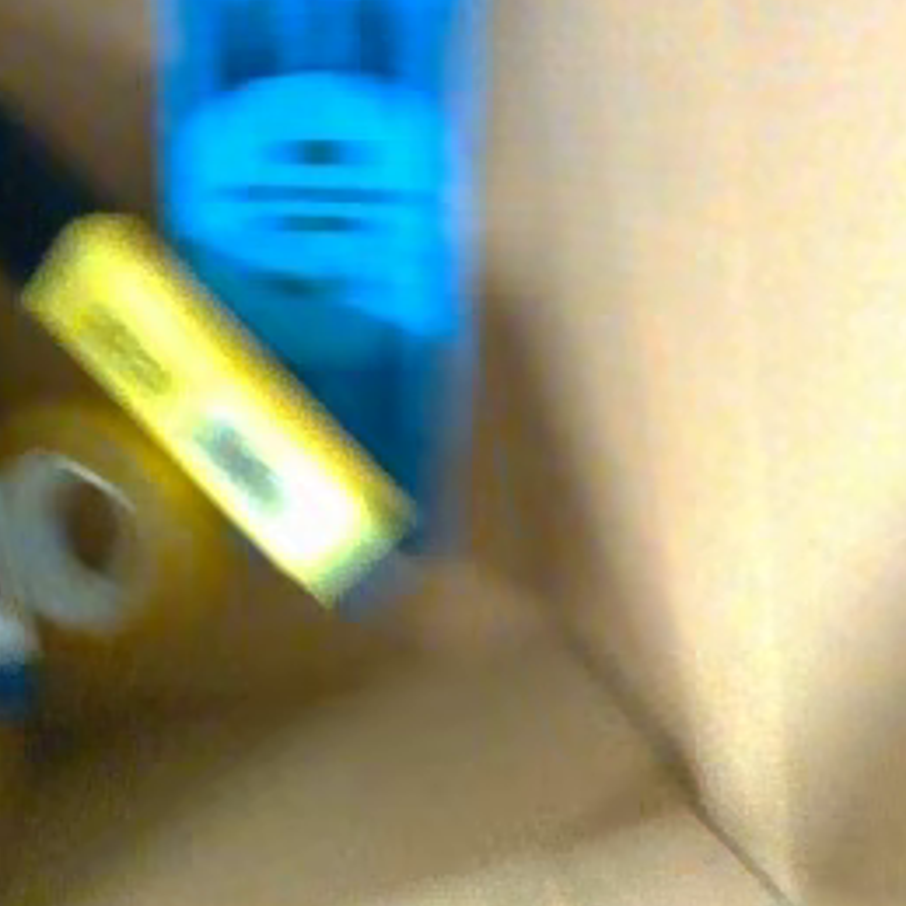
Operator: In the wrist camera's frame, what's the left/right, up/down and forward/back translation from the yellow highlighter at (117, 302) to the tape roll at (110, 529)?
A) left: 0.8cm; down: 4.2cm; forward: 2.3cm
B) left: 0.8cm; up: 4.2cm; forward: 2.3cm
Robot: A)
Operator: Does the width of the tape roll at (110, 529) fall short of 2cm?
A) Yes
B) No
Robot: B)
